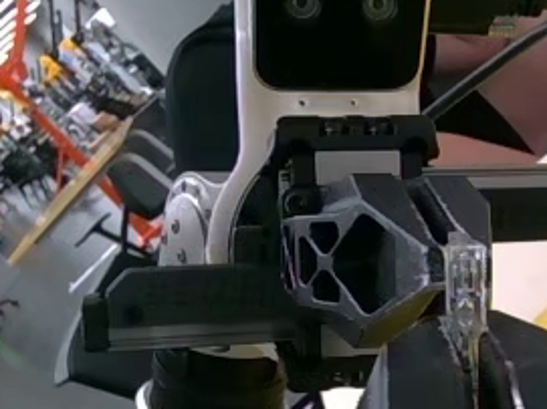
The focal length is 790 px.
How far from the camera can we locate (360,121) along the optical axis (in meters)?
0.193

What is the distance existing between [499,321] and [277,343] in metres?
0.098

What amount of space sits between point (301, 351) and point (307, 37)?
7.5cm

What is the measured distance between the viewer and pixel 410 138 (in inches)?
7.43

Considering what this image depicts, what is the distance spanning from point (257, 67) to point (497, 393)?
0.456 feet

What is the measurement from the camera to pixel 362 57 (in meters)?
0.198

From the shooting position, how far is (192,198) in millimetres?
286

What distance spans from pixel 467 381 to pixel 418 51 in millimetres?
138

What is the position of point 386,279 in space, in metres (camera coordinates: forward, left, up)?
(0.116, -0.017, -0.011)

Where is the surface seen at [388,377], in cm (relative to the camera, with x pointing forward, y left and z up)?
(7.3, -1.1, -1.6)

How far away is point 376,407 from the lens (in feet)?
0.229

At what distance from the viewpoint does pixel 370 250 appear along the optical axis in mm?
123

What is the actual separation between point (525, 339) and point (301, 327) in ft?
0.323

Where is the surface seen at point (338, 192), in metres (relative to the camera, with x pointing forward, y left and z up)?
(0.152, -0.013, 0.002)

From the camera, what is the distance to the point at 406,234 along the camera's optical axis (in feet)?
0.359

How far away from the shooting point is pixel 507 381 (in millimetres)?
71

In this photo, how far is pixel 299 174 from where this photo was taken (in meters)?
0.187
